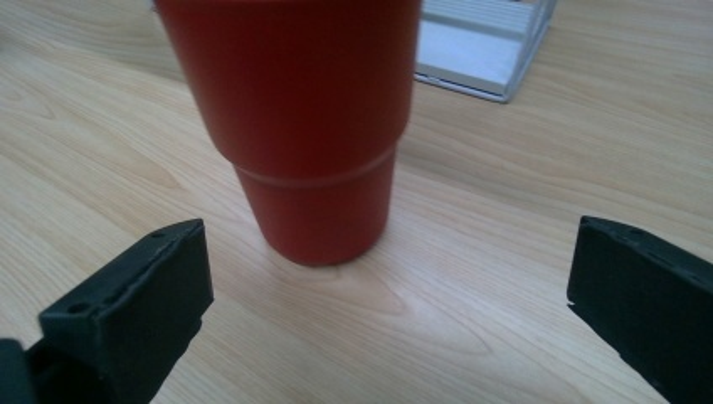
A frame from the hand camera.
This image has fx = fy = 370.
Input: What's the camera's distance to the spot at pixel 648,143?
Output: 9.7in.
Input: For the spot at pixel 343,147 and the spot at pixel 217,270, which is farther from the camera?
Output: The spot at pixel 217,270.
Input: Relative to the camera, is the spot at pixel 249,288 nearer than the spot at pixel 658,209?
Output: Yes.
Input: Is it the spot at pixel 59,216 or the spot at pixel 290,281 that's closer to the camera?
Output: The spot at pixel 290,281.
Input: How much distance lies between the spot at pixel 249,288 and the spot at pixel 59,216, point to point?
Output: 5.2in.
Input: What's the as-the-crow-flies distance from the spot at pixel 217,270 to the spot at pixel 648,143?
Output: 11.2in.
